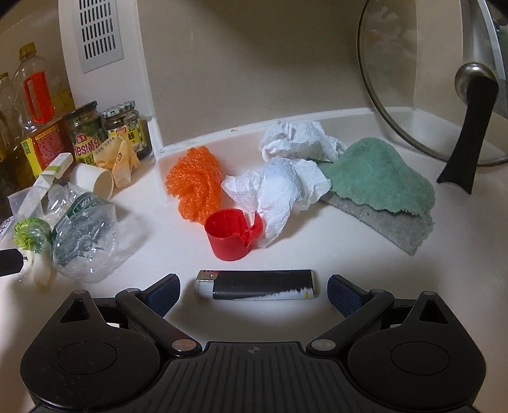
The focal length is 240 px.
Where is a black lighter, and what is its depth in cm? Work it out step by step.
Pixel: (257, 284)
Opposite edges: (194, 285), (315, 285)
Apparent span = 315 - 194 = 121 px
Real span ~ 8.1 cm
Depth = focal length * real span / apparent span = 240 * 8.1 / 121 = 16.1 cm
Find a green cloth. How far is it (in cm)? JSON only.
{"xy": [378, 175], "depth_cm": 18.0}
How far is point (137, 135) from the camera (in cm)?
33.7
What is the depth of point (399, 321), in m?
0.075
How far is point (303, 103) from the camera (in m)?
0.264
